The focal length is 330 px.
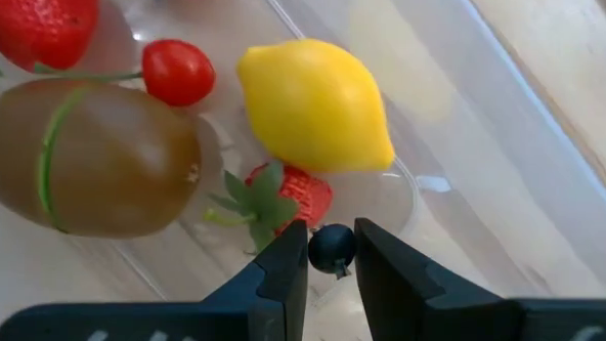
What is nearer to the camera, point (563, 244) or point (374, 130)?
point (374, 130)

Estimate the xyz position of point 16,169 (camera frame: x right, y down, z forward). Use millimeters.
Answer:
(-85, 0, 98)

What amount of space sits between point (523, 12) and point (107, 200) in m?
0.195

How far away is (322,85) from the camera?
0.335ft

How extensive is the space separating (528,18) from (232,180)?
160mm

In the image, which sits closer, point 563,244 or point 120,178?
point 120,178

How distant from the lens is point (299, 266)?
0.074 meters

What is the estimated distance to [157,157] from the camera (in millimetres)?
108

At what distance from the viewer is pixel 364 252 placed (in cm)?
9.1

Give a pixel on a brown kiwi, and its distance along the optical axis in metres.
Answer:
(91,159), 0.100 metres

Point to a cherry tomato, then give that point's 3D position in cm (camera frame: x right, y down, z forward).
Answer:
(177,72), at (-4.4, -3.4, 11.6)

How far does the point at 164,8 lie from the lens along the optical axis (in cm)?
14.2

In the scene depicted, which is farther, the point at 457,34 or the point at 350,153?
the point at 457,34

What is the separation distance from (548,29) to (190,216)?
0.634 ft

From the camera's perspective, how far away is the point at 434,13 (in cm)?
15.5

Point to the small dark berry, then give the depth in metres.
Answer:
(330, 248), 0.096 metres

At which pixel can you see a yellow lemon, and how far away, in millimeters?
[315, 107], 103 millimeters

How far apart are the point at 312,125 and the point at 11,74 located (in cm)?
13.0

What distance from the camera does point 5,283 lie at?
14.8cm

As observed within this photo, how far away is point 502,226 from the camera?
16.9 centimetres

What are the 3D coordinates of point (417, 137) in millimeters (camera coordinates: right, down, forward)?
(54, -16, 159)
